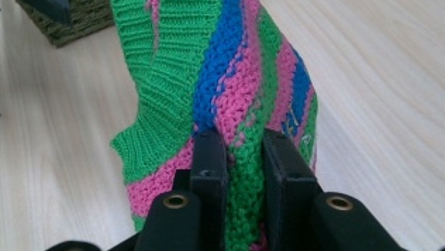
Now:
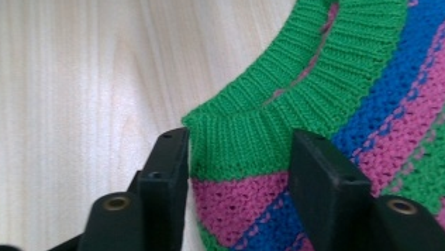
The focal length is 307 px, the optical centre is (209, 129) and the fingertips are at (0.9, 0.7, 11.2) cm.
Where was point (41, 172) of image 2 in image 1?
[7, 237]
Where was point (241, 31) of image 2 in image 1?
[104, 139]
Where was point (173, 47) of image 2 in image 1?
[71, 154]
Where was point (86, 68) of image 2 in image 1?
[26, 174]
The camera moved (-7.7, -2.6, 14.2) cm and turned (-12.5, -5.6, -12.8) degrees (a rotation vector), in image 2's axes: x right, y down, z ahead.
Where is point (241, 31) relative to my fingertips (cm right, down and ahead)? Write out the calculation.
In image 1: (104, 139)
Lens distortion: small
Corrected for the turn = (104, 139) rotated by (12.5, 5.6, 12.8) degrees = (142, 52)
Parallax in x = 142 - 241 = -99 px
Pixels from centre = 142 - 209 = -67 px
Depth = (focal length · move right - pixels from centre · move ahead) / parallax = (307 · (-7.7) - (-67) · 14.2) / (-99) = (-2363.9 - (-951.4)) / (-99) = -1412.5 / (-99) = 14.3 cm
Right of the camera = (x - centre x) · depth / focal length = (241 - 209) · 14.3 / 307 = 1.5 cm
Down from the camera = (y - centre y) · depth / focal length = (31 - 129) · 14.3 / 307 = -4.6 cm
Offset = (right, down, depth) - fingertips = (1.5, -4.6, 14.3) - (0.9, 0.7, 11.2) = (0.6, -5.3, 3.1) cm
Would closing now pinch that exact spot? no
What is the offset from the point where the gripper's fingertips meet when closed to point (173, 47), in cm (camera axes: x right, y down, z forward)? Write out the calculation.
In image 1: (71, 154)
Lens distortion: small
Corrected for the turn = (71, 154) rotated by (12.5, 5.6, 12.8) degrees = (109, 60)
Parallax in x = 109 - 173 = -64 px
Pixels from centre = 109 - 209 = -100 px
Depth = (focal length · move right - pixels from centre · move ahead) / parallax = (307 · (-7.7) - (-100) · 14.2) / (-64) = (-2363.9 - (-1420)) / (-64) = -943.9 / (-64) = 14.7 cm
Right of the camera = (x - centre x) · depth / focal length = (173 - 209) · 14.7 / 307 = -1.7 cm
Down from the camera = (y - centre y) · depth / focal length = (47 - 129) · 14.7 / 307 = -3.9 cm
Offset = (right, down, depth) - fingertips = (-1.7, -3.9, 14.7) - (0.9, 0.7, 11.2) = (-2.6, -4.6, 3.5) cm
Would closing now pinch that exact spot? no
